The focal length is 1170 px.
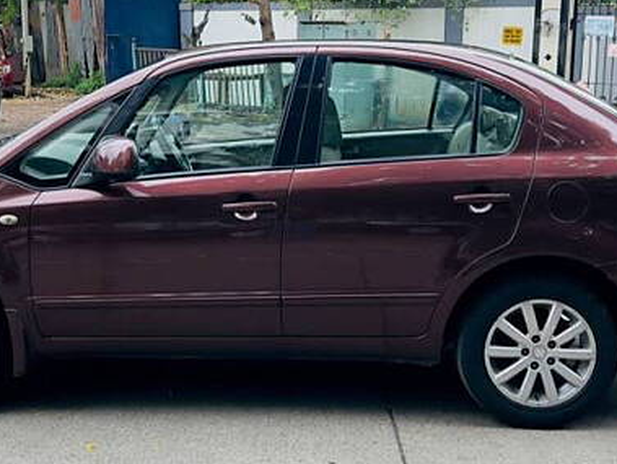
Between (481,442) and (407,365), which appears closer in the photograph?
(481,442)

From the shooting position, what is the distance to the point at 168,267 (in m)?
5.32

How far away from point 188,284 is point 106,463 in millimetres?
911

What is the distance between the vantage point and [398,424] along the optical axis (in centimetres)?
545

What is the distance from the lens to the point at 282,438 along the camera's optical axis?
17.1 ft

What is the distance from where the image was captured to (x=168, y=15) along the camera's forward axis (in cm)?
2563

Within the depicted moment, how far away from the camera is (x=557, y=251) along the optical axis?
5225 millimetres

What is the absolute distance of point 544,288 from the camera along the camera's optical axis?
17.3 ft

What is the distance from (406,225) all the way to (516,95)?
2.64 ft

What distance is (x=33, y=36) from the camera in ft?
120

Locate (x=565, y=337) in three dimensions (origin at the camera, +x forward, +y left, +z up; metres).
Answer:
(5.28, -1.16, -0.48)

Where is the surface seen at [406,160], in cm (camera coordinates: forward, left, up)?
(534, -44, 33)

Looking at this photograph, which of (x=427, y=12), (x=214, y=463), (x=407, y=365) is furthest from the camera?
(x=427, y=12)

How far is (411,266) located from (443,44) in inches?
45.3

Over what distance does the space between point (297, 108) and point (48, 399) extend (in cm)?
191

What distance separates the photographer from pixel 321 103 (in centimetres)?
542

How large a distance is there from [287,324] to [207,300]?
1.25 ft

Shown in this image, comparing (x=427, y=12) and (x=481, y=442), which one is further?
(x=427, y=12)

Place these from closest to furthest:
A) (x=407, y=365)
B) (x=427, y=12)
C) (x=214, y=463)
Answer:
(x=214, y=463)
(x=407, y=365)
(x=427, y=12)

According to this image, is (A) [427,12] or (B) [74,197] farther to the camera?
(A) [427,12]

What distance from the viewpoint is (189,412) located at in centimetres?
557

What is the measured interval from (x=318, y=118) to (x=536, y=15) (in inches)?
524

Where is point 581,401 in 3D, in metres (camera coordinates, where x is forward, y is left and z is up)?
(5.32, -1.24, -0.77)
